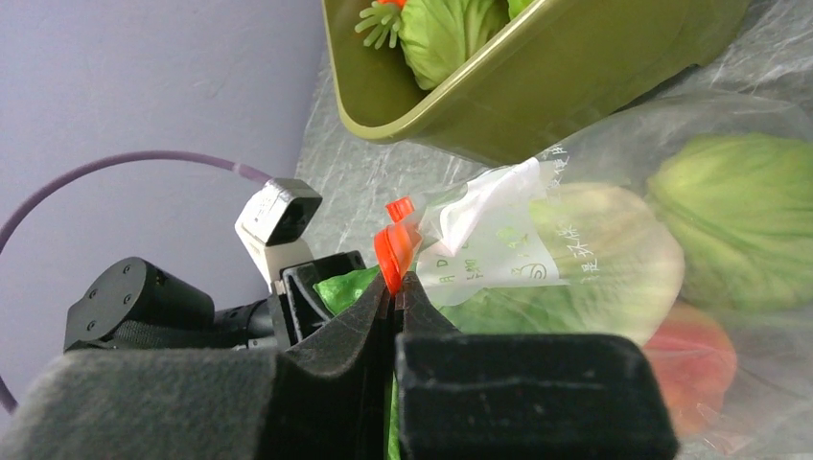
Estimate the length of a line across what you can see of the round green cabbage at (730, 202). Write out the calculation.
True span ≈ 10.0 cm
Opposite edges: (730, 136), (730, 309)
Apparent span = 309 − 136 = 173 px
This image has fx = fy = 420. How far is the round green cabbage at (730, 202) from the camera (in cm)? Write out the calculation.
Distance from the camera = focal length × true span ÷ apparent span = 420 × 10.0 ÷ 173 = 24.3 cm
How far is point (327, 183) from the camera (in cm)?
63.2
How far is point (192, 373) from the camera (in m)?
0.033
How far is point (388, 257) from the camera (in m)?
0.136
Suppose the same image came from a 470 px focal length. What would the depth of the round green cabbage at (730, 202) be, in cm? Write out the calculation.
Distance from the camera = focal length × true span ÷ apparent span = 470 × 10.0 ÷ 173 = 27.2 cm
